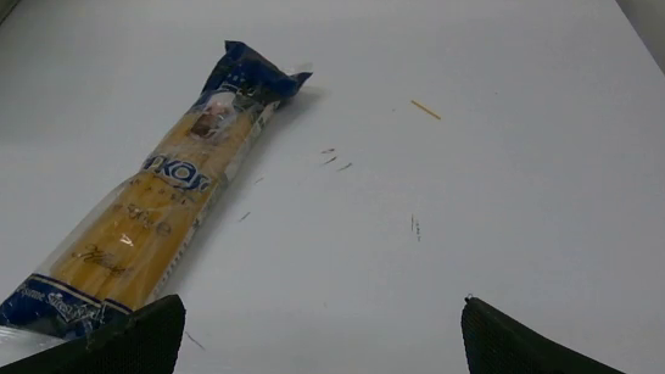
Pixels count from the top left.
remaining stroke from fingertips to the pasta packet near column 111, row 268 - 8 cm.
the pasta packet left/right of gripper - Left.
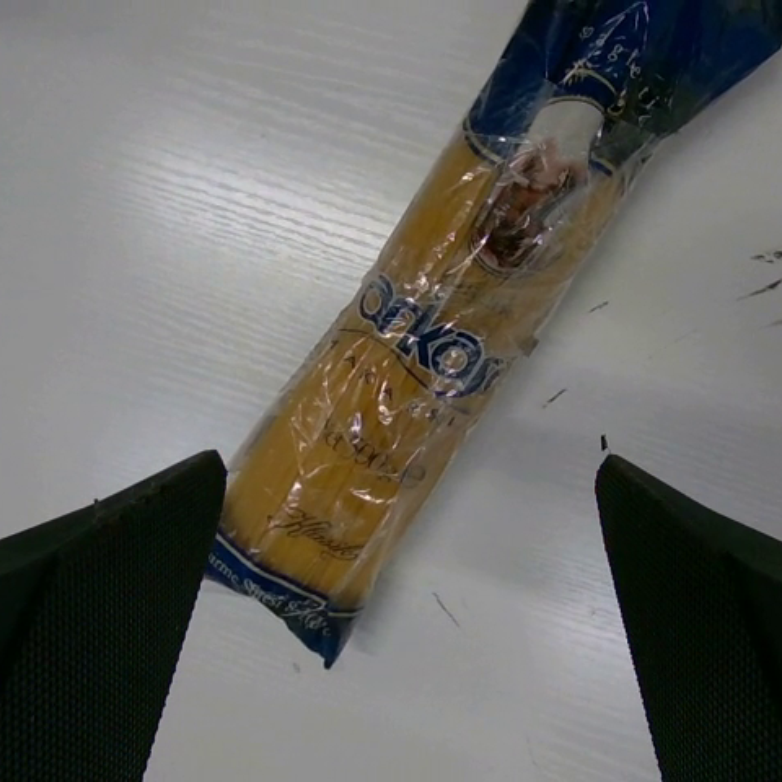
remaining stroke from fingertips to the pasta packet - 10 cm.
the pasta packet left/right of gripper - Right.
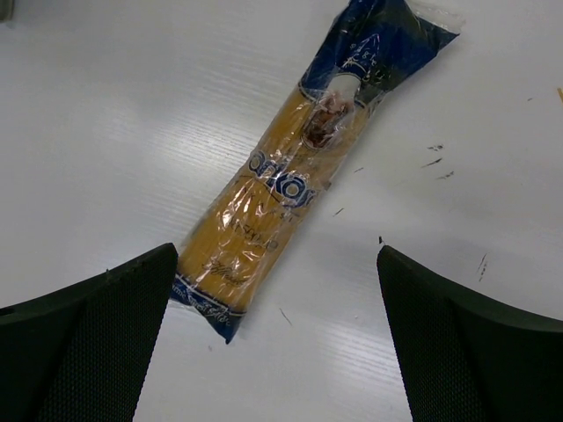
remaining stroke from fingertips to the pasta packet - 14 cm.
the pasta packet left/right of gripper - Right.
